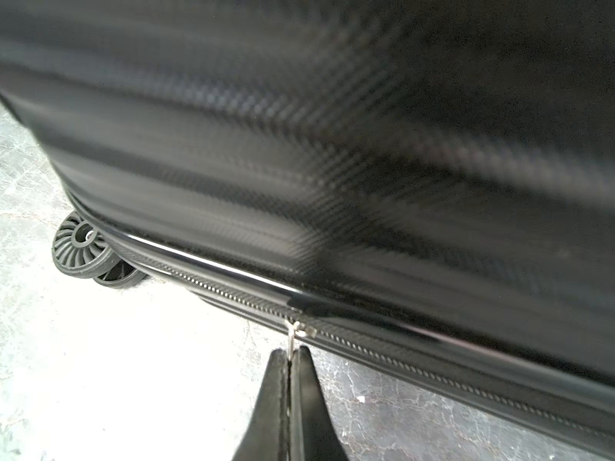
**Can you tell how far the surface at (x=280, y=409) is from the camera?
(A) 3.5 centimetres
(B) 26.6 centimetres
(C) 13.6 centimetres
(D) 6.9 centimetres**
D

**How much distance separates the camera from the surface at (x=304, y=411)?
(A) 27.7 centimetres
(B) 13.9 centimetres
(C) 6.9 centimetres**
C

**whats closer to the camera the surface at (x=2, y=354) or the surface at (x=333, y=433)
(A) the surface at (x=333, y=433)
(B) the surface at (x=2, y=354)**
A

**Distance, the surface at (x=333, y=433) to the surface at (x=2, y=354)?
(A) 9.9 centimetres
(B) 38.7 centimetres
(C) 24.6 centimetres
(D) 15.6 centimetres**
C

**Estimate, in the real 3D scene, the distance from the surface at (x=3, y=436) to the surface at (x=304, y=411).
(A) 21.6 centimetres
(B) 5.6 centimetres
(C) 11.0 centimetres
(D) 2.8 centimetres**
A

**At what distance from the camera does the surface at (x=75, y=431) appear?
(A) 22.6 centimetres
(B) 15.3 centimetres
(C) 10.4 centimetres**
B

